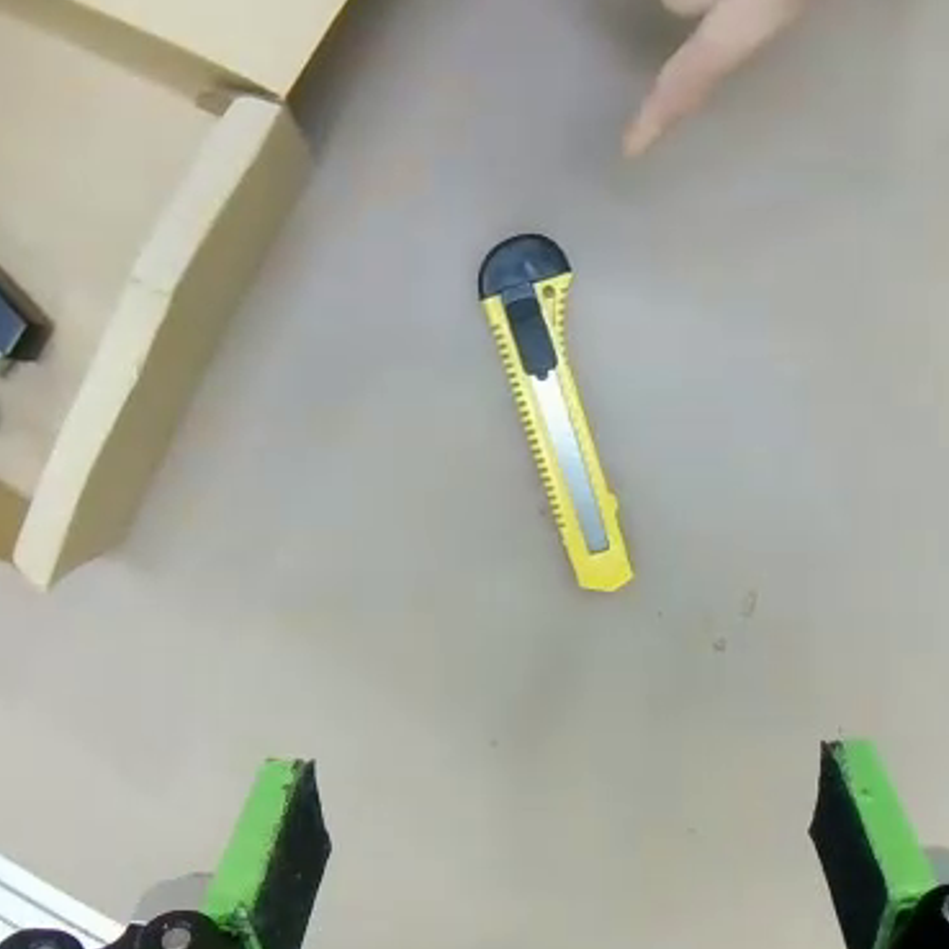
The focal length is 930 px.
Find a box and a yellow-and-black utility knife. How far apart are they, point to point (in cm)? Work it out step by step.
Box: at (163, 309), depth ≈ 27.4 cm
Yellow-and-black utility knife: at (554, 412), depth ≈ 36.7 cm
Difference across the image ≈ 12.8 cm
Depth difference = 36.7 - 27.4 = 9.3 cm
Total distance = √(difference across the image² + depth difference²) = √(12.8² + 9.3²) = 15.8 cm
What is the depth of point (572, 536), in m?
0.376
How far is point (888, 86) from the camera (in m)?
0.367
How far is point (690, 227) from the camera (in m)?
0.368
